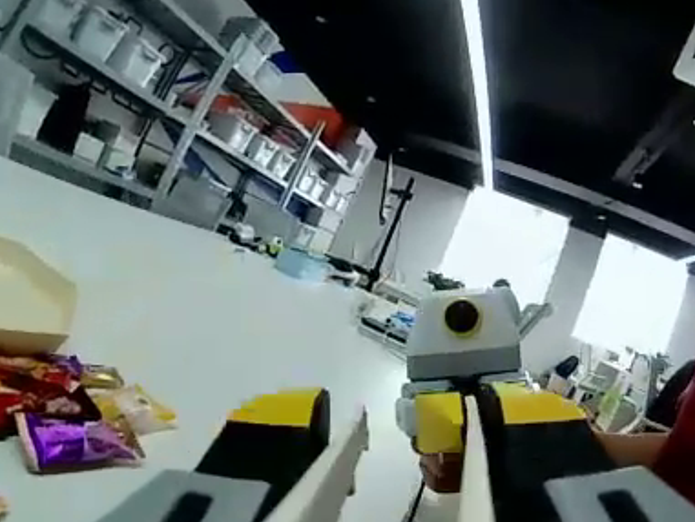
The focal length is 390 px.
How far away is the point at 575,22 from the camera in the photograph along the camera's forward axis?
1.846m

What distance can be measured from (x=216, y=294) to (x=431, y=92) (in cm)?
368.9

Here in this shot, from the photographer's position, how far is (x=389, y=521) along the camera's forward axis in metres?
0.266

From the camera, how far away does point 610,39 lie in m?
1.802

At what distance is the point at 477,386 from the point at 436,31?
10.180ft

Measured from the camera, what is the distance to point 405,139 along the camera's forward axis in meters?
5.286

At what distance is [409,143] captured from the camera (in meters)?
5.288

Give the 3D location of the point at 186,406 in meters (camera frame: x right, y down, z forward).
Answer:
(-0.152, 0.137, 0.322)

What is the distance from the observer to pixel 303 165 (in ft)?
12.417

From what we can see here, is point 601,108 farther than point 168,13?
Yes

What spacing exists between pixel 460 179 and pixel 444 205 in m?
0.488

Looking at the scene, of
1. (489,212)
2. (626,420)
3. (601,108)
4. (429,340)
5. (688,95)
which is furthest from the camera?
(489,212)

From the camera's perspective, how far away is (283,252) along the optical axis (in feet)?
4.879

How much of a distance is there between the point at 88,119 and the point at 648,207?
6.151 meters

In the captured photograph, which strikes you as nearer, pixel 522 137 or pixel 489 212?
pixel 522 137

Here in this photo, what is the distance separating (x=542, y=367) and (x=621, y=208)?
2490 millimetres

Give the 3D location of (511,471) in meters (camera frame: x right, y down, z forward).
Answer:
(0.031, 0.043, 0.064)

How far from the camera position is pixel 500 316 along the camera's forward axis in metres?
0.244

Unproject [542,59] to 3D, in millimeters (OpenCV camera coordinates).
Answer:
(1495, -1564, 2426)

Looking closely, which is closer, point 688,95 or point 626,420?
point 688,95

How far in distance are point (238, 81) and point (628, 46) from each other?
2951mm

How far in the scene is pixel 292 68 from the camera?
383.8cm

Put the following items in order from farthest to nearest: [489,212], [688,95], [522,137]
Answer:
[489,212], [522,137], [688,95]
